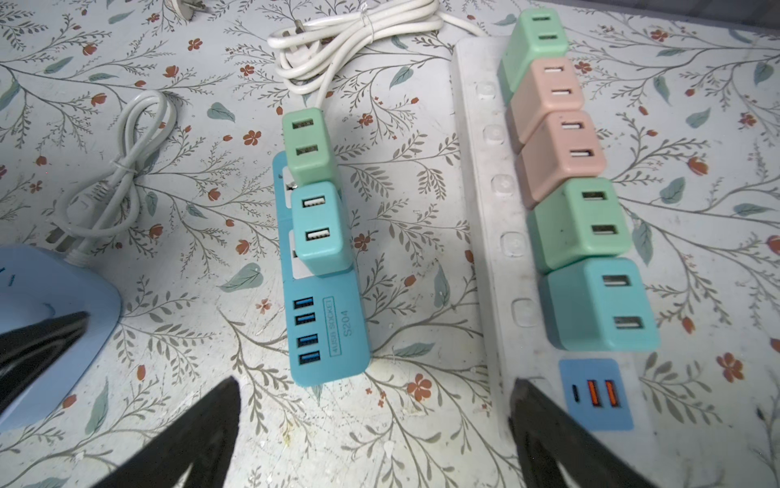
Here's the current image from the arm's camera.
Question: If a tracker's offset is estimated x minus true x (rightward positive), and it put the estimate on the blue power strip at pixel (326, 321) when the truth was the teal cube at pixel (597, 309), is the offset positive or negative?
Answer: Negative.

Question: If I crop the image to keep only what lies right of the gripper, will the green cube at pixel (578, 227) still be in the crop?
Answer: Yes.

Question: If tape were laid horizontally from the left edge of the picture, which would it reach only using more tape, the teal cube at pixel (597, 309) or the blue power strip at pixel (326, 321)?
Answer: The teal cube.

Question: If a pan meant to centre the white power strip at pixel (521, 351) went the wrong way, which edge of the view would the white power strip at pixel (521, 351) drift toward, left or right?
Answer: Right.

Question: Viewing this photo on a small screen that starts at the top and scrolls down, which of the white power strip at pixel (521, 351) or the green cube at pixel (578, 227) comes into view first?
Answer: The green cube.

Question: Would cropping away the right half of the photo leave the white power strip at pixel (521, 351) in it?
Answer: No.

